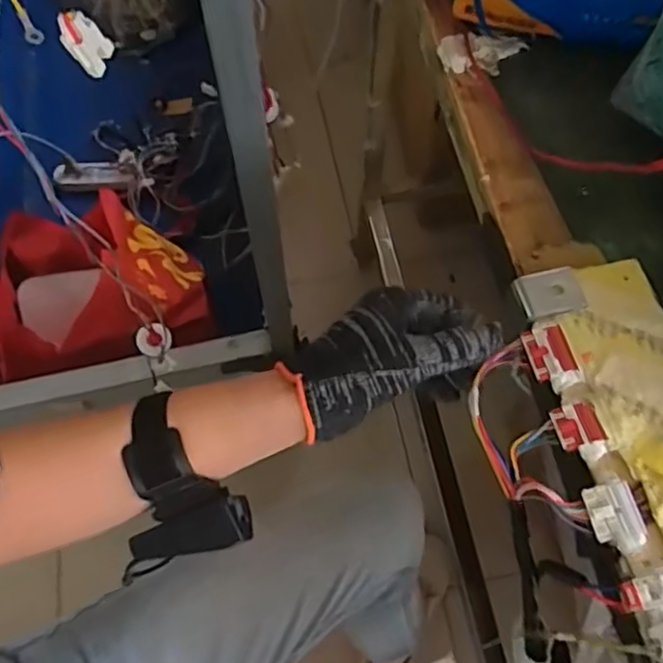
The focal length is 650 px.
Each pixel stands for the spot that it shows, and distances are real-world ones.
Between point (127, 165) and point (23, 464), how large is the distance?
99.4 centimetres

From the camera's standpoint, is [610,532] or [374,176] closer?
[610,532]

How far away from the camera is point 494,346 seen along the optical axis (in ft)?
1.281

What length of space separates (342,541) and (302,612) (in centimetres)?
7.2

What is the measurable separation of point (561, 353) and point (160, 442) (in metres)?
0.247

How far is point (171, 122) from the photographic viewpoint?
140.2cm

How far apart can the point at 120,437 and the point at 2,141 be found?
3.004 feet

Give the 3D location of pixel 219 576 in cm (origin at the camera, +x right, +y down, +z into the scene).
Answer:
(-9.6, 21.0, 57.7)

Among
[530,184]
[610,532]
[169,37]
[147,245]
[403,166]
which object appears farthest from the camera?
[169,37]

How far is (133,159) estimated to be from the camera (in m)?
1.267

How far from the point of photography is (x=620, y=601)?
1.113 feet

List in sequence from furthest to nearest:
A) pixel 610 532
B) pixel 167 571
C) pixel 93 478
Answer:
1. pixel 167 571
2. pixel 93 478
3. pixel 610 532

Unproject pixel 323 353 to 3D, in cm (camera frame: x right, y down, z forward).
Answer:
(-0.5, 1.3, 39.4)

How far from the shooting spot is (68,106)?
1.604 m

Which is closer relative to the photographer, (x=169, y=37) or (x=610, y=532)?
(x=610, y=532)

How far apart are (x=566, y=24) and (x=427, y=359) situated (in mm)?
326

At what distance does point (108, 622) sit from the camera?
55.0 cm

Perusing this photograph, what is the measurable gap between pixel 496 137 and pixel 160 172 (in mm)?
954

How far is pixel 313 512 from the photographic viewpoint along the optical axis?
0.643 m

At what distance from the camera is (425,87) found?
3.461 feet

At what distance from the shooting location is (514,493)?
1.224 ft

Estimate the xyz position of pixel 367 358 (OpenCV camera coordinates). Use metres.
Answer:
(0.021, 0.015, 0.378)

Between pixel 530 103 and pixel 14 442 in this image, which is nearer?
pixel 14 442
